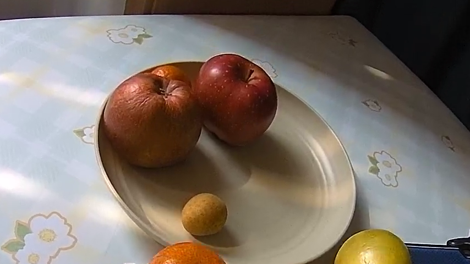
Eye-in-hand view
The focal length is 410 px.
To describe the red apple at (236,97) compared to the small tan round fruit at (203,216) in real life, which word is accurate, smaller or bigger? Return JSON.
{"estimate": "bigger"}
Reading this photo left to right like a line of text, which comes first, the red apple or the lemon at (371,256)? Return JSON.
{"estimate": "the red apple"}
Hooking the lemon and towing it rightward across the picture would take it which way, toward the centre or away from the centre? Return JSON.
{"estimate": "away from the centre"}
If only a small saucer is free to put one down on, which would fit on it more easily, the red apple or the small tan round fruit at (203,216)? Return JSON.
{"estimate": "the small tan round fruit"}
Viewing this photo on a small screen that starts at the top and scrolls down, which of the small tan round fruit at (203,216) or the red apple comes into view last? Return JSON.
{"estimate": "the small tan round fruit"}
If the photo were flipped upside down, which of the small tan round fruit at (203,216) or the lemon would end up nearer the bottom edge? Return JSON.
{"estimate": "the small tan round fruit"}
